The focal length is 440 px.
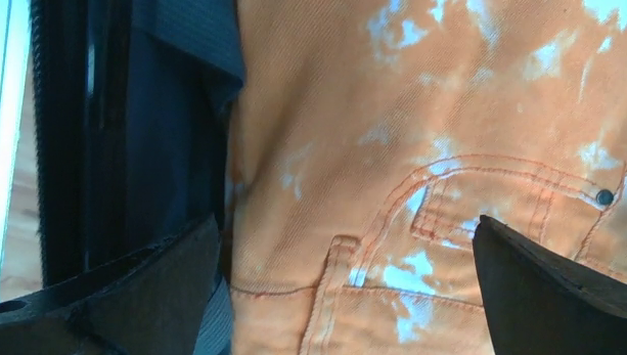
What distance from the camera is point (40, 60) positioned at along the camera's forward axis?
0.296 ft

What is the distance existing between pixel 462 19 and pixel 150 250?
128 millimetres

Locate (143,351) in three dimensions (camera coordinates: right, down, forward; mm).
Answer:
(-35, 37, 96)

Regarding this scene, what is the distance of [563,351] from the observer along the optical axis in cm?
8.5

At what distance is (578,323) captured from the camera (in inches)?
3.10

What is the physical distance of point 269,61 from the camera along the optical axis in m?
0.143

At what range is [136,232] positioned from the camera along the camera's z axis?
0.127 m

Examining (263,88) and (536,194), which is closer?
(263,88)

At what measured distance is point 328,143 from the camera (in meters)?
0.158

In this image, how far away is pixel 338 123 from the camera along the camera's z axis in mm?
156

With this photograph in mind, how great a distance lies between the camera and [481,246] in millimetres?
138

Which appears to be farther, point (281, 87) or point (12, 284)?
point (12, 284)

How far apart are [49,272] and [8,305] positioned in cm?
3.1

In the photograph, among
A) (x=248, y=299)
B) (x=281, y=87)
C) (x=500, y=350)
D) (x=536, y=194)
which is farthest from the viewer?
(x=536, y=194)

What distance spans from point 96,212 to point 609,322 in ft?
0.361

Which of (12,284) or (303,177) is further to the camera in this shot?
(12,284)

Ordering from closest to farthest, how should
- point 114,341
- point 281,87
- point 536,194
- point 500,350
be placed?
point 114,341 < point 500,350 < point 281,87 < point 536,194

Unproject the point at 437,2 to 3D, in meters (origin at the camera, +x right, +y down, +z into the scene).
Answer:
(0.043, -0.061, 0.150)

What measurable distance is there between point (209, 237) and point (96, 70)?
61 mm

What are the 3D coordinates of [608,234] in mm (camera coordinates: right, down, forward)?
(140, 27, 198)

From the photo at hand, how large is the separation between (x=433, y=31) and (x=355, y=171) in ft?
0.190

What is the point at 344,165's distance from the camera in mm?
163

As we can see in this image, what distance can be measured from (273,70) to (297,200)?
4.7cm
